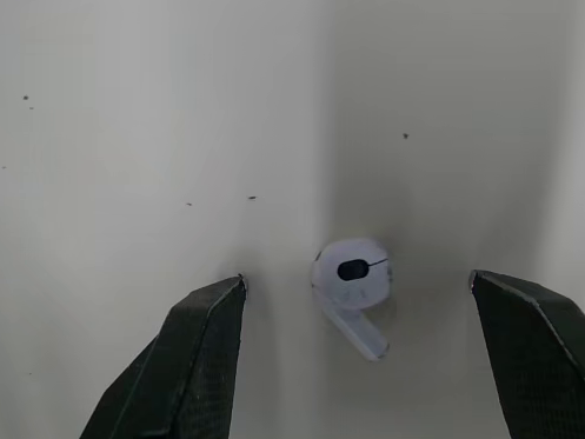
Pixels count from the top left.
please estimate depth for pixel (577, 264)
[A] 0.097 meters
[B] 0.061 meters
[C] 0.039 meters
A
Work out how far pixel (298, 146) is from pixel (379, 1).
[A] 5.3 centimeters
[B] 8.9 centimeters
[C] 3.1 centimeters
C
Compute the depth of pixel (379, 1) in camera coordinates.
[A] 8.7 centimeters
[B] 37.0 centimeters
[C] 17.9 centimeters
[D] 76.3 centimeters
A
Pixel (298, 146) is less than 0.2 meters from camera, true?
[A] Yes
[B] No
A
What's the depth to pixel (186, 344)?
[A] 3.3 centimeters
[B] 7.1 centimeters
B
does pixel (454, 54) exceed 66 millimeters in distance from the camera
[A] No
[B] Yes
B
